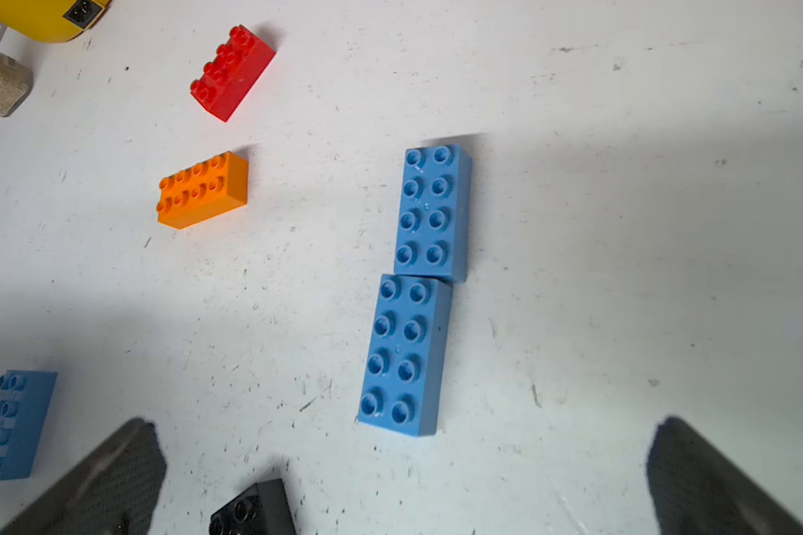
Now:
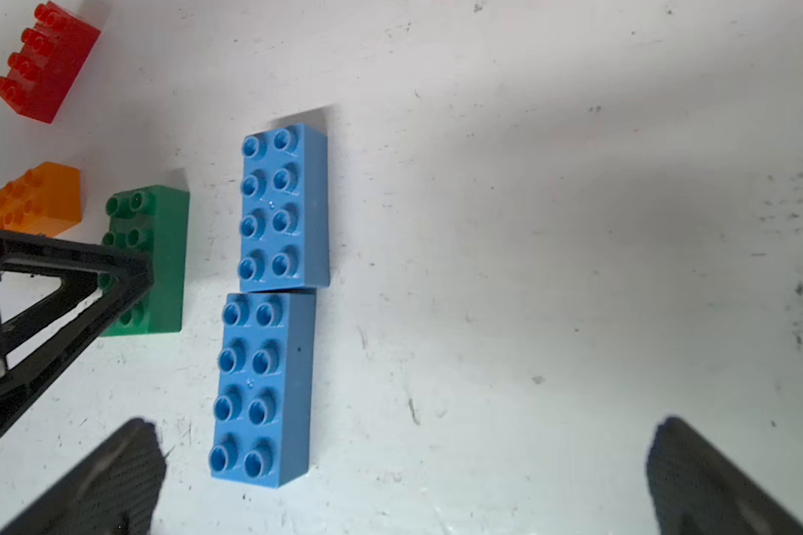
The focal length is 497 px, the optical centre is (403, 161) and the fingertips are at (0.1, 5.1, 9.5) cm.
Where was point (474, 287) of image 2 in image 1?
[599, 298]
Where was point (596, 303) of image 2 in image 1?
[711, 324]
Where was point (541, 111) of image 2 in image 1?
[670, 158]
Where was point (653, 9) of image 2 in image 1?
[779, 84]
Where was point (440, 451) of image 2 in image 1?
[558, 432]
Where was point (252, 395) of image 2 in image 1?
[400, 357]
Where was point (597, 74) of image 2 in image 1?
[724, 132]
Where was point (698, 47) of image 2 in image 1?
out of view
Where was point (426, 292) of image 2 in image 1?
[553, 297]
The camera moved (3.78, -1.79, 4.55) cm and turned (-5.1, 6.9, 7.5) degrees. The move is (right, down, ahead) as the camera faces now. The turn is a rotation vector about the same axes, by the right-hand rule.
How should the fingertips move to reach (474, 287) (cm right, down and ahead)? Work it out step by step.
Match in image 1: (599, 298)
Lens distortion: small
Without the rotation = (599, 298) rotated by (5.1, -6.9, -7.5) degrees = (542, 226)
Disparity in x = 542 - 474 = 68 px
Pixels from centre = 542 - 403 = 139 px
Depth = (focal length * move right - pixels from centre * move ahead) / disparity = (497 * 3.78 - 139 * 4.55) / 68 = (1878.66 - 632.45) / 68 = 1246.21 / 68 = 18.3 cm
Right of the camera ≈ 2.6 cm
Down from the camera ≈ 4.4 cm
From the fingertips = (right, down, depth) - fingertips = (2.6, 4.4, 18.3) - (0.1, 5.1, 9.5) = (2.5, -0.7, 8.8) cm
Would the fingertips close on that exact spot? no
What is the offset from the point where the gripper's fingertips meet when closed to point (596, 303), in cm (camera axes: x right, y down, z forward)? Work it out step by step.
Match in image 1: (711, 324)
Lens distortion: small
Without the rotation = (711, 324) rotated by (5.1, -6.9, -7.5) degrees = (642, 234)
Disparity in y = 234 - 303 = -69 px
Pixels from centre = 234 - 161 = 73 px
Depth = (focal length * move down - pixels from centre * move ahead) / disparity = (497 * (-1.79) - 73 * 4.55) / (-69) = (-889.63 - 332.15) / (-69) = -1221.78 / (-69) = 17.7 cm
Right of the camera ≈ 6.9 cm
Down from the camera ≈ 4.7 cm
From the fingertips = (right, down, depth) - fingertips = (6.9, 4.7, 17.7) - (0.1, 5.1, 9.5) = (6.8, -0.4, 8.2) cm
Would the fingertips close on that exact spot? no
